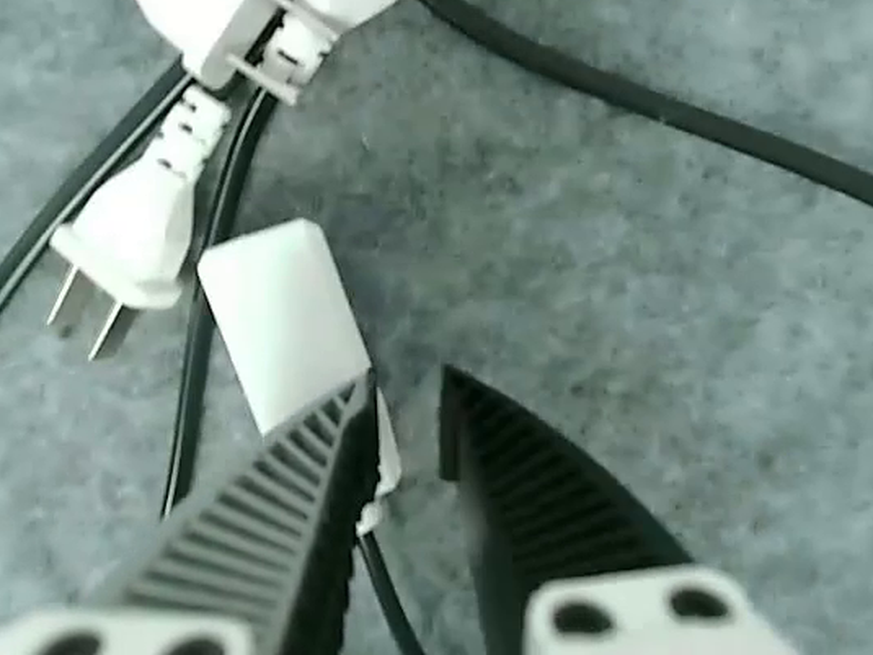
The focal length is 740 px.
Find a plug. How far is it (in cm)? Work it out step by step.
Pixel: (124, 247)
Endpoints: (105, 185), (184, 258)
Apparent size = √((184 − 105)² + (258 − 185)²) = 108 px
True size ≈ 1.9 cm
Depth = focal length × true size / apparent size = 740 × 1.9 / 108 = 13.0 cm
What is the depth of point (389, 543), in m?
0.154
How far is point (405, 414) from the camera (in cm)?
15.2
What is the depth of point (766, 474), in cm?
15.6
